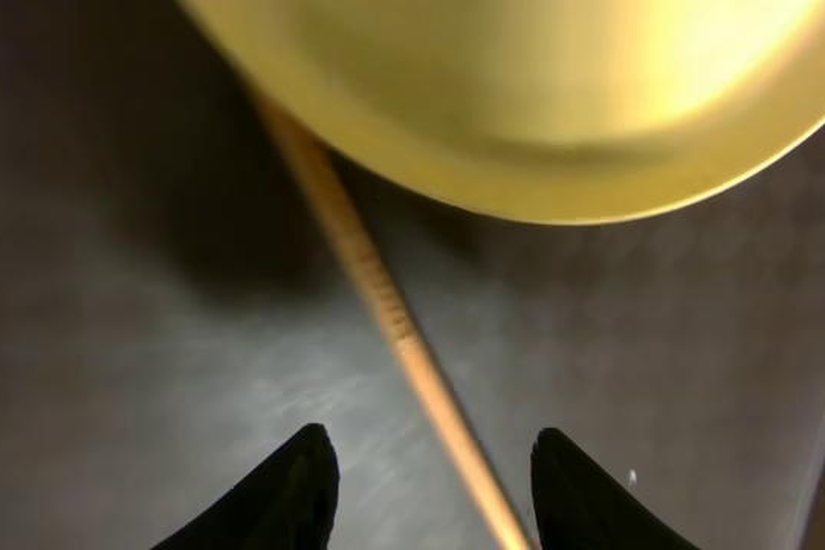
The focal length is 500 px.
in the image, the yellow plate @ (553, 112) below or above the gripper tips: above
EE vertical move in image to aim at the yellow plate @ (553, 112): up
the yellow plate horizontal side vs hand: right
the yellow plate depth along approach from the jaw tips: 2.1 in
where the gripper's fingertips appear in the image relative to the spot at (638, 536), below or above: above
